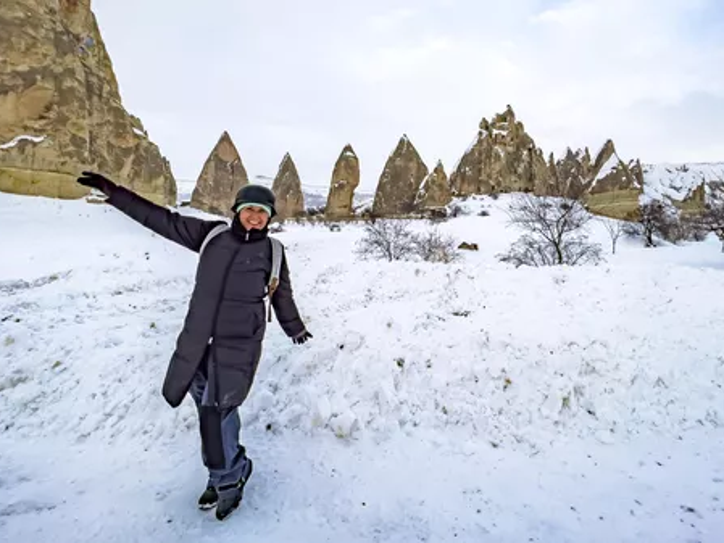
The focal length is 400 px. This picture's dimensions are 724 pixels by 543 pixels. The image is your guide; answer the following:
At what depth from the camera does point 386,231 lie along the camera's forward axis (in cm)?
1977

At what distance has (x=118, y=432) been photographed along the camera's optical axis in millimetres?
4093

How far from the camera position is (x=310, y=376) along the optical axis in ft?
15.3

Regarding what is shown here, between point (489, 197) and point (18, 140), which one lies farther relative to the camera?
point (489, 197)

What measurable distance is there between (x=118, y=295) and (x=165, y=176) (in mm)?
22924

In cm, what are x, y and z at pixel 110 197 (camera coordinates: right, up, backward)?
(-169, 51, -295)

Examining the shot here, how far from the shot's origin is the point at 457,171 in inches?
2009

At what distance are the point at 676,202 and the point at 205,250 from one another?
218ft

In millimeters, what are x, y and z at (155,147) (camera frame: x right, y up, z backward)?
(-13288, 8149, -28006)

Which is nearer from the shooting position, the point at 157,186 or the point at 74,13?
the point at 74,13

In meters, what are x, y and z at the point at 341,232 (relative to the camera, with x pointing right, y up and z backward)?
(-1.25, 2.58, -26.75)

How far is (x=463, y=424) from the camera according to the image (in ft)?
13.1

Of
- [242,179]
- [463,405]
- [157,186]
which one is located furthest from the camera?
[242,179]

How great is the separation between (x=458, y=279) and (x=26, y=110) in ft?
67.1

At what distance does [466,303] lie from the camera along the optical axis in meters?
6.17

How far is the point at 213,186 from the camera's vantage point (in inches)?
1457

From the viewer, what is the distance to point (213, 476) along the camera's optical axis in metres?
2.92

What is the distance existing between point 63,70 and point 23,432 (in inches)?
836

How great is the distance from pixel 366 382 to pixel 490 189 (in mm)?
49169

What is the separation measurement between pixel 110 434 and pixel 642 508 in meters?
4.62

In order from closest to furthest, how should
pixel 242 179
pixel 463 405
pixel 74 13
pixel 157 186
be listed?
pixel 463 405
pixel 74 13
pixel 157 186
pixel 242 179

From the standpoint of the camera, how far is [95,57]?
23090mm
